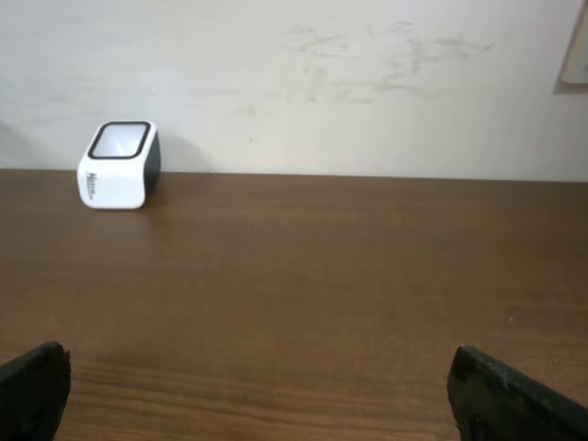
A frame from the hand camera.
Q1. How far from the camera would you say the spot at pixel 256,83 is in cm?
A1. 56.4 centimeters

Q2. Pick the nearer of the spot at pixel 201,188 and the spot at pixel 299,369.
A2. the spot at pixel 299,369

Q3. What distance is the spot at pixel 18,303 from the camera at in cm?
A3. 35.2 centimeters

